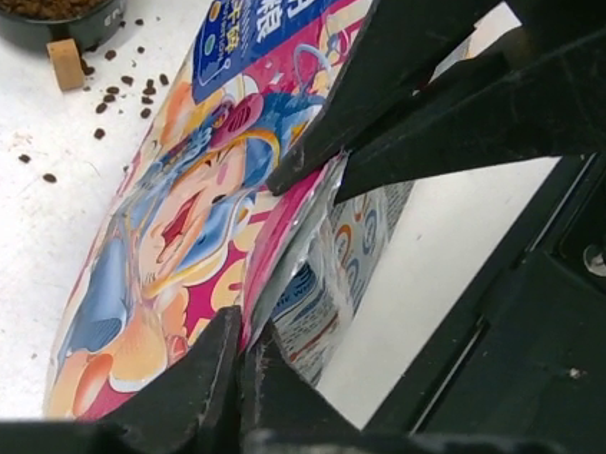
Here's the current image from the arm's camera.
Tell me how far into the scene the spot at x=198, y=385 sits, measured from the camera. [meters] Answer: 0.090 meters
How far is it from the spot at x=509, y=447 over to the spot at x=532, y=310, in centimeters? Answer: 48.8 centimeters
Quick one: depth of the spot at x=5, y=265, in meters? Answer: 0.399 meters
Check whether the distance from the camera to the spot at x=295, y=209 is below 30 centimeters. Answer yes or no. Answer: yes
